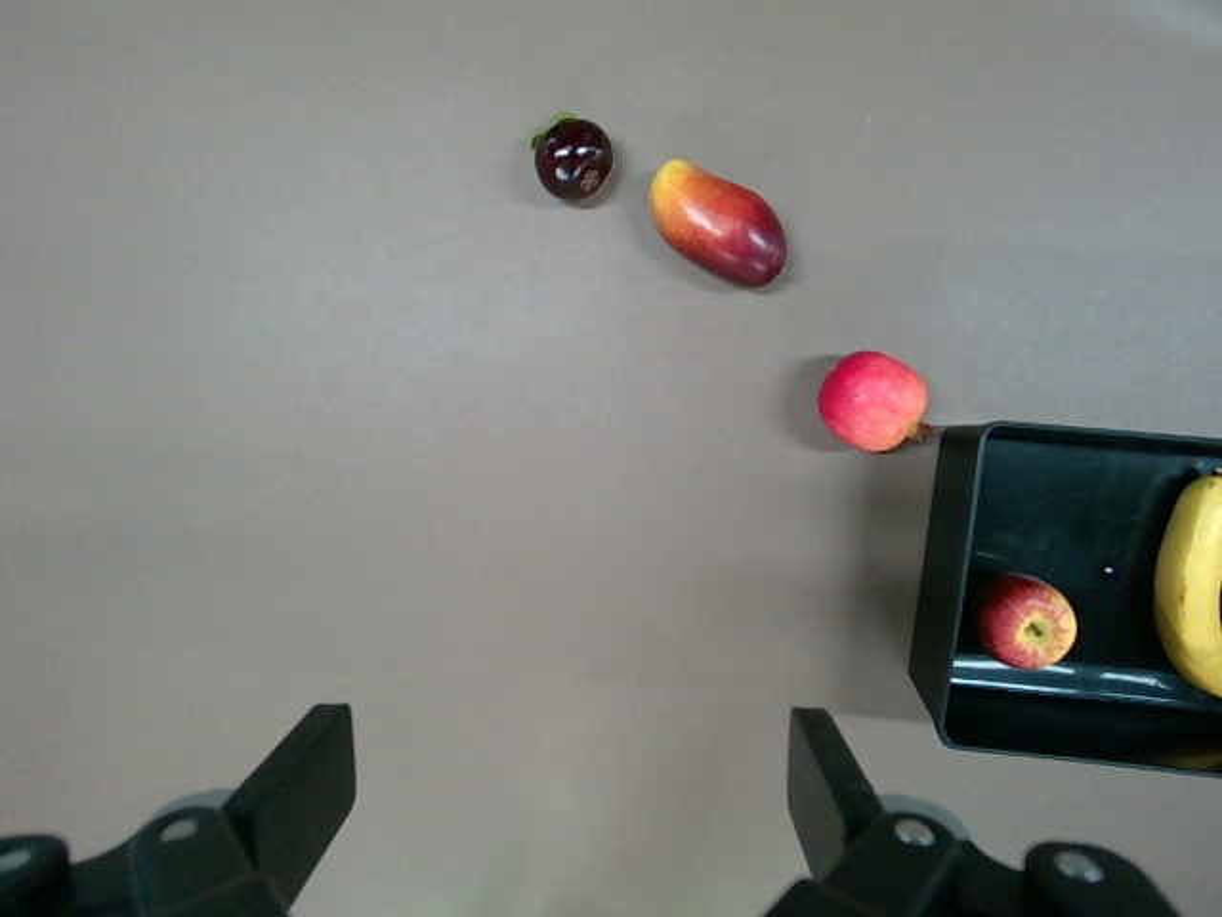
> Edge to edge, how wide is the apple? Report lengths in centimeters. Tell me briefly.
7.0 centimeters
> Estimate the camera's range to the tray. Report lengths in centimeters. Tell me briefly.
That's 56.0 centimeters.
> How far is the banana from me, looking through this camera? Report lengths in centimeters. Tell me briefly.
It's roughly 57.3 centimeters from the lens.
